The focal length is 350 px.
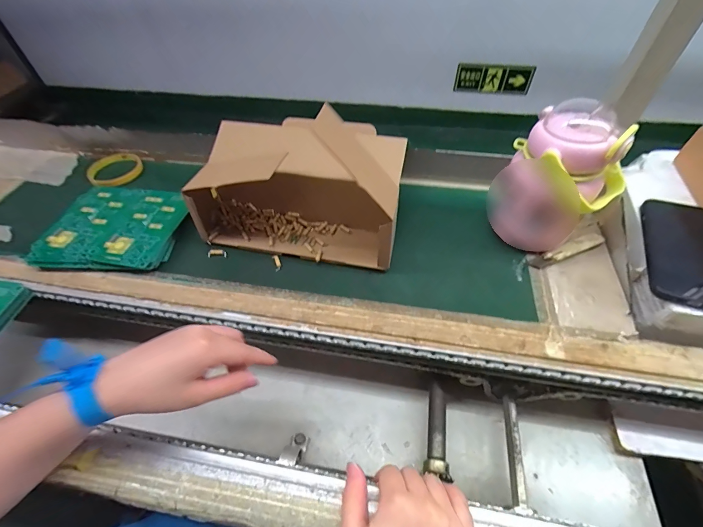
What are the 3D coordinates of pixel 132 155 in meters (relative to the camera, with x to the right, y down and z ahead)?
(-0.397, -0.195, 0.640)

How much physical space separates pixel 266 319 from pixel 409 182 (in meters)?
0.30

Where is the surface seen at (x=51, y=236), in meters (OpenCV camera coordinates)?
(-0.408, -0.037, 0.480)

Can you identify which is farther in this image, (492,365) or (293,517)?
(492,365)

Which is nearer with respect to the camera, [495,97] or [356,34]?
[356,34]

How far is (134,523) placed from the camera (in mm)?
403

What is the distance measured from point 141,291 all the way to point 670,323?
2.018ft

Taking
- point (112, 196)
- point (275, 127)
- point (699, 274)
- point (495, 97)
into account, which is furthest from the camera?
point (495, 97)

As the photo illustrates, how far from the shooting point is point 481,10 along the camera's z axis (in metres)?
1.52

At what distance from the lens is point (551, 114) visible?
0.38m

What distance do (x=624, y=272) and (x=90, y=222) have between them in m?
0.71

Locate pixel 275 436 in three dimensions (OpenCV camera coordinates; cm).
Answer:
(-9.5, 21.7, 44.5)

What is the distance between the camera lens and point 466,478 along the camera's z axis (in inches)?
16.01

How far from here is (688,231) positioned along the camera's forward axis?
41.5 cm

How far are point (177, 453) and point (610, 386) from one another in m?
0.44

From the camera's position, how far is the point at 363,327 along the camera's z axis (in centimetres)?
40.5

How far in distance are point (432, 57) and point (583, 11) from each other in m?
0.71

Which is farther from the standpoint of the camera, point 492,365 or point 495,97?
point 495,97

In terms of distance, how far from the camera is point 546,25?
163.1 centimetres

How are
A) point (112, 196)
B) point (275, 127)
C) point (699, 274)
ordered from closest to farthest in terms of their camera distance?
point (699, 274)
point (275, 127)
point (112, 196)

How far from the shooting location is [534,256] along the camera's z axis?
454 mm

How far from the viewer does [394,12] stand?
1.31m
